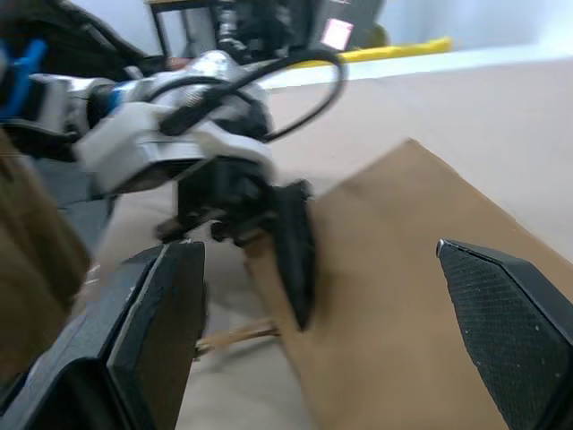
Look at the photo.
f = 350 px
Query: Say how much deeper the spot at pixel column 266, row 339 sits than the spot at pixel column 121, row 177. [centimeters]
Result: 3.5 centimeters
Query: Say how much deeper the spot at pixel column 233, row 139 sits than the spot at pixel column 135, row 315. [centimeters]
Result: 14.2 centimeters
Query: I'd like the distance from the camera to the spot at pixel column 183, row 365. [centimeters]
Result: 7.8 centimeters
Query: How far from the camera would you say the spot at pixel column 478, row 276 is? [centimeters]
Result: 8.2 centimeters
Query: need distance the spot at pixel column 496, row 335 to the spot at pixel column 478, row 276
[centimeters]
Result: 1.3 centimeters
